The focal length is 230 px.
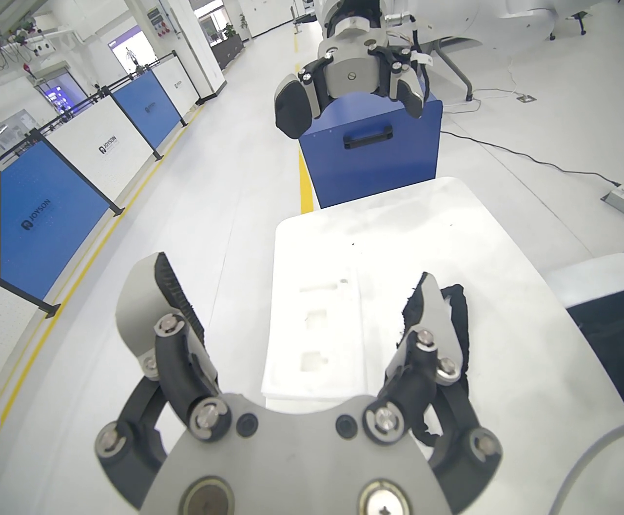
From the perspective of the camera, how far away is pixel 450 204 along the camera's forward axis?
64.0 centimetres

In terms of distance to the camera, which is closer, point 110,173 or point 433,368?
point 433,368

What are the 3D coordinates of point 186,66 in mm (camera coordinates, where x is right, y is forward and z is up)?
(-2417, 4773, 4206)

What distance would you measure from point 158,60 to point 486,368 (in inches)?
251.22

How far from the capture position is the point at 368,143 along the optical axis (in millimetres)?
675

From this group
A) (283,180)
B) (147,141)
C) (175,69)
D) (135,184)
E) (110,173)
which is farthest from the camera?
(175,69)

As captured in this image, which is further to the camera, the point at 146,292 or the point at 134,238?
the point at 134,238

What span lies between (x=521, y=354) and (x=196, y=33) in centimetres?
696.9

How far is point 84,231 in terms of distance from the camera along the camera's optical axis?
2695mm

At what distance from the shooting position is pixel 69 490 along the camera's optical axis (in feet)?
3.305

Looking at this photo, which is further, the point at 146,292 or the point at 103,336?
the point at 103,336

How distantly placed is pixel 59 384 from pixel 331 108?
7.762ft

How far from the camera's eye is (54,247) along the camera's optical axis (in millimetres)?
2354

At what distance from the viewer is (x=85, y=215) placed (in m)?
2.721

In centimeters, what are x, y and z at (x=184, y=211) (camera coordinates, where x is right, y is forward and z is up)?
(-120.4, 243.0, 53.0)

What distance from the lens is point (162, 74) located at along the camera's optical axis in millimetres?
4217

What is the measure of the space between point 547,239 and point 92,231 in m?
4.198

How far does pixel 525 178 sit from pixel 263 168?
7.023ft

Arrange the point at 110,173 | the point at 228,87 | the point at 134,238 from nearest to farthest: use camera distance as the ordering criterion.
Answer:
1. the point at 134,238
2. the point at 110,173
3. the point at 228,87

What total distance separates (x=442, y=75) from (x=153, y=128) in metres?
4.388

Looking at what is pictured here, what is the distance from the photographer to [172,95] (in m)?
4.454

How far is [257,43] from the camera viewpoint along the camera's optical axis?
595.9 centimetres

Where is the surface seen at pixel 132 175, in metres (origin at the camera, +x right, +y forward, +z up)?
(-2.509, 3.415, 1.305)
